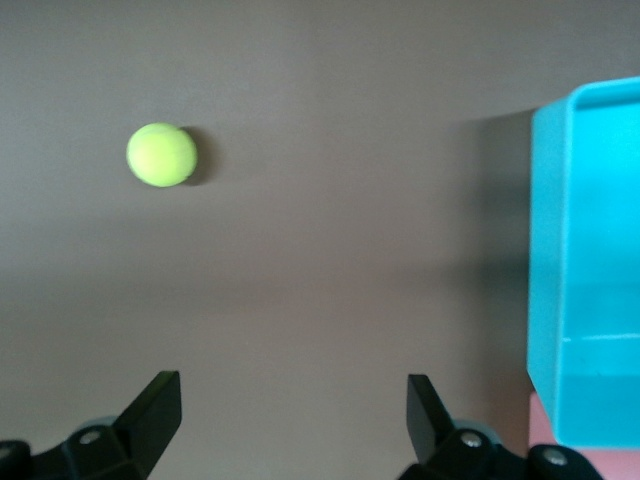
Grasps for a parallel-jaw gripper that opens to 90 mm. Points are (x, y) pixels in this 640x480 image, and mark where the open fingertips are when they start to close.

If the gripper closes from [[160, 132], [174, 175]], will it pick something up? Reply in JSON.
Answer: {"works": false, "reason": "too_narrow"}

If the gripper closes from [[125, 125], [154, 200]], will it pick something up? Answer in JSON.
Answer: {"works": false, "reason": "slips"}

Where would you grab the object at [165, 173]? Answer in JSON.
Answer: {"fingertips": [[159, 113], [171, 194]]}

